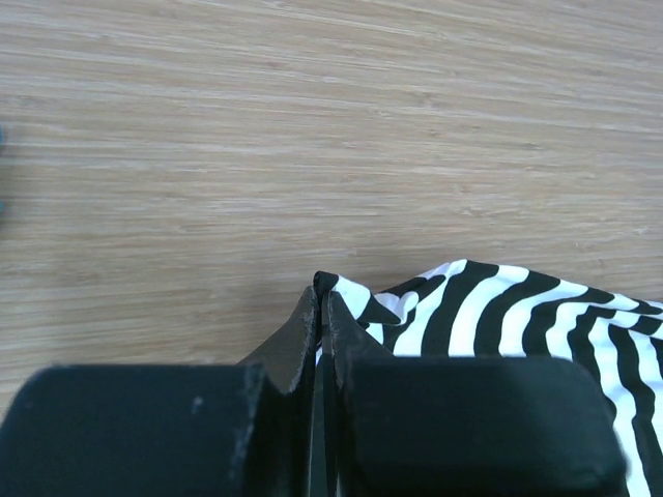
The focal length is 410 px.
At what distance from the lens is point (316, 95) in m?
0.252

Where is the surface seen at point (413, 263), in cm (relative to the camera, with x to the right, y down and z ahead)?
(4.9, 0.8, 24.7)

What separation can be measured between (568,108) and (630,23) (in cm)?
14.2

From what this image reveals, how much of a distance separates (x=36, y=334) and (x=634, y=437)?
350mm

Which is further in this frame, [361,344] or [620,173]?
[620,173]

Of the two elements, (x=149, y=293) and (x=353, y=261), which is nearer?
(x=149, y=293)

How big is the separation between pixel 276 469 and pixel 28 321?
0.603ft

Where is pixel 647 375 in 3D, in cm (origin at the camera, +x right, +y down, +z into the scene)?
(22.0, 8.7, 28.1)

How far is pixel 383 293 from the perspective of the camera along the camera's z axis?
23.2 cm

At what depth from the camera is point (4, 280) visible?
180 mm

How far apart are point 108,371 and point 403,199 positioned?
23.4cm

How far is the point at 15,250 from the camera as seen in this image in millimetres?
184

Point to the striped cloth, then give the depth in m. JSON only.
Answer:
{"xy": [497, 312], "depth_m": 0.261}

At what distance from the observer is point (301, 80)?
0.252 meters

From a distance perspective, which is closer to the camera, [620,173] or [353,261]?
[353,261]

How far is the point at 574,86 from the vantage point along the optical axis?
33.1cm

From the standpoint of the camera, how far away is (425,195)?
0.856 ft

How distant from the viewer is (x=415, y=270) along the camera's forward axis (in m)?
0.246
